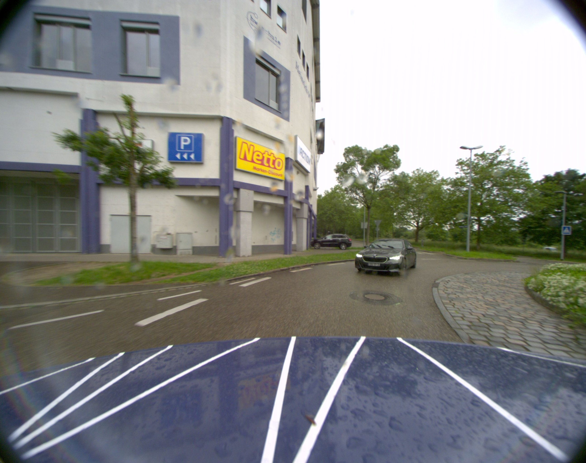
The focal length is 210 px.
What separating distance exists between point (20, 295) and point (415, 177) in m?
42.1

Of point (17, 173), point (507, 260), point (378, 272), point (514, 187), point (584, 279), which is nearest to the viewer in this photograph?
point (584, 279)

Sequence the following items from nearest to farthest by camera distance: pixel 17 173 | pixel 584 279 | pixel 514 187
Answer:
pixel 584 279 → pixel 17 173 → pixel 514 187

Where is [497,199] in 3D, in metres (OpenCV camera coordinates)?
(22.46, -3.79, 22.75)

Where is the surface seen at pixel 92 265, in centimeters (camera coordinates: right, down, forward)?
(-859, 134, 878)

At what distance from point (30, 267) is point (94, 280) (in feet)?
14.1

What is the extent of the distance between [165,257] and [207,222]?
3.02 meters

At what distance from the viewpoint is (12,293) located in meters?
5.41

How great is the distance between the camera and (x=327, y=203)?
4985 cm

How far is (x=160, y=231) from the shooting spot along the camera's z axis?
11459 mm

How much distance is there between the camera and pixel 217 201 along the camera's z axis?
13210mm

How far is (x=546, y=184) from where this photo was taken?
2397 centimetres

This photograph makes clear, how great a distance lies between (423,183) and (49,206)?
44.3 m

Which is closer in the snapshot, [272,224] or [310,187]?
[272,224]

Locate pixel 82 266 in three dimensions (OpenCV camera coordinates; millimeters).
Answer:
(-8877, 1355, 8642)

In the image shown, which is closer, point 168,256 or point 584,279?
point 584,279

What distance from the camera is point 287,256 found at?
1439cm

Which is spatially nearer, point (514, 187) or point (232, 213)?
point (232, 213)

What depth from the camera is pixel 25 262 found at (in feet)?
29.7

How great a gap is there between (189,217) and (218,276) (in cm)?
646

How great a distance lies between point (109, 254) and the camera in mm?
11320

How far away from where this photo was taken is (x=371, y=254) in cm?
880

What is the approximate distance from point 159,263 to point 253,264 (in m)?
3.87
